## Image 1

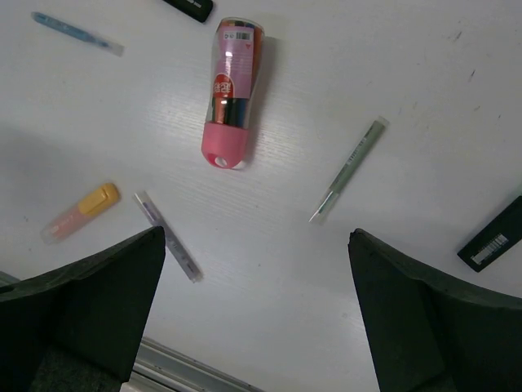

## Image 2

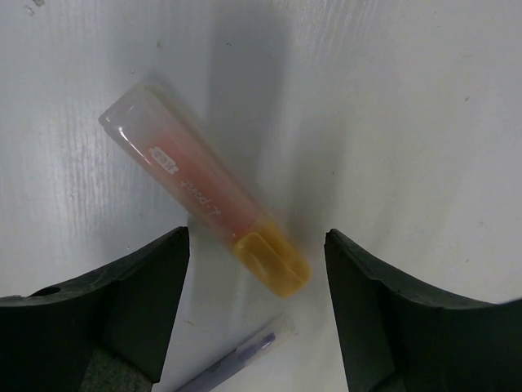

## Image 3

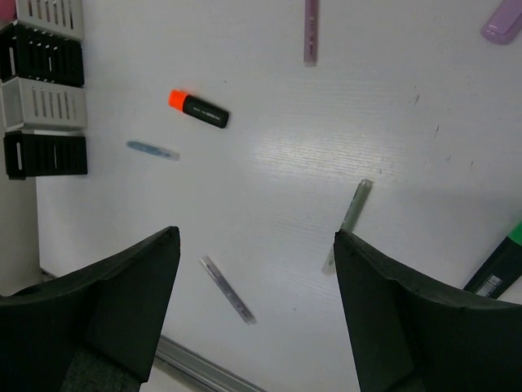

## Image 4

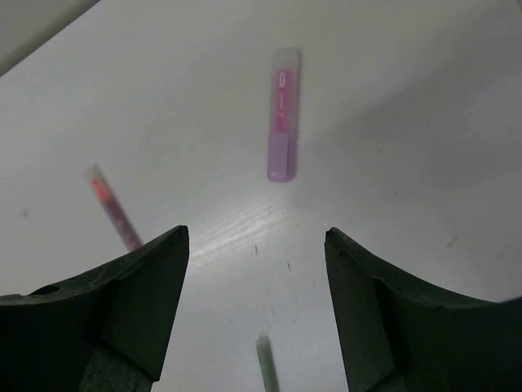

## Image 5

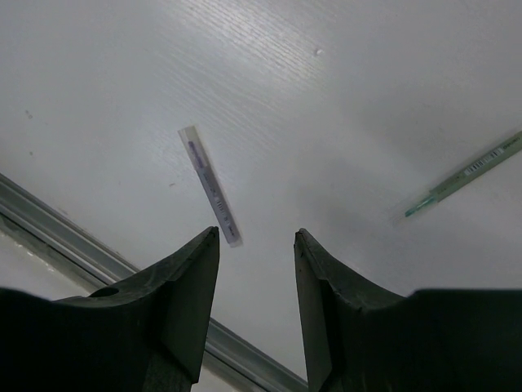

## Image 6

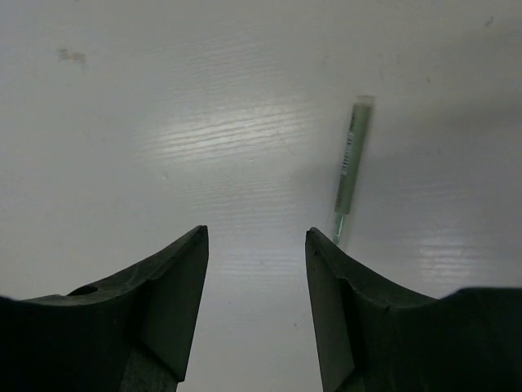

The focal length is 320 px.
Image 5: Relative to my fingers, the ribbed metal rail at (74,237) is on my left.
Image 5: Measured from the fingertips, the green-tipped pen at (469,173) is 18.7 cm away.
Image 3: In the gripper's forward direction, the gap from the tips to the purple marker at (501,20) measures 20.8 cm.
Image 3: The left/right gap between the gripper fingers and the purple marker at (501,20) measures 20.5 cm right.
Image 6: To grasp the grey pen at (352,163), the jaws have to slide right.
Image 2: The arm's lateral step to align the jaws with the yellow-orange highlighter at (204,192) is 2.1 cm left.
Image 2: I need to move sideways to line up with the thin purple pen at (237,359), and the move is 1.3 cm left.
